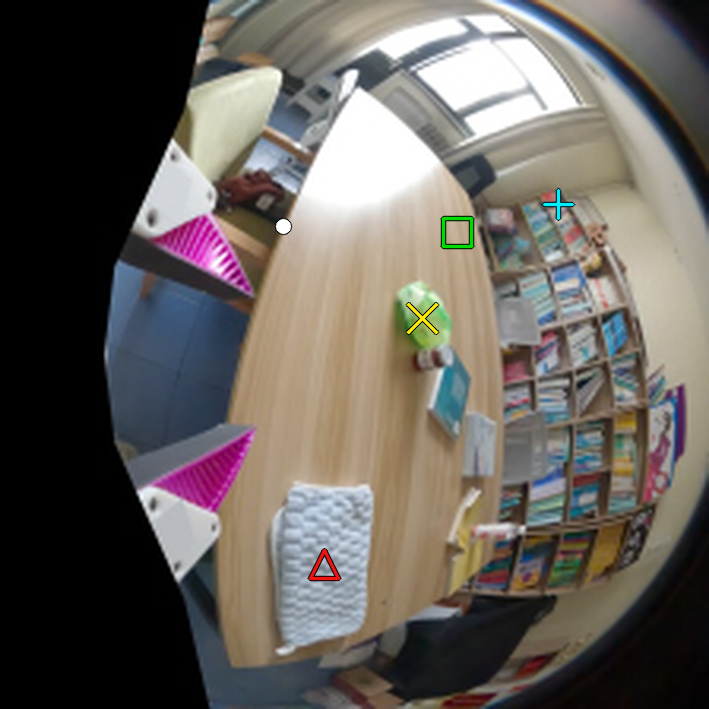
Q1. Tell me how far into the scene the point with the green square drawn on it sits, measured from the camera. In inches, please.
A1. Around 49.5 in

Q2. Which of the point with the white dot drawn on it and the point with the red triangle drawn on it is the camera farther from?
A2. The point with the white dot drawn on it

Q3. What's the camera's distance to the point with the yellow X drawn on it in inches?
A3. Around 26.3 in

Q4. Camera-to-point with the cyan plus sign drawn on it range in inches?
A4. Around 78.6 in

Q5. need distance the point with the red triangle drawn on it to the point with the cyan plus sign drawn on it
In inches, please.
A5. Around 134.3 in

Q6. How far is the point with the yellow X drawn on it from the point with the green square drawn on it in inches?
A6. Around 34.5 in

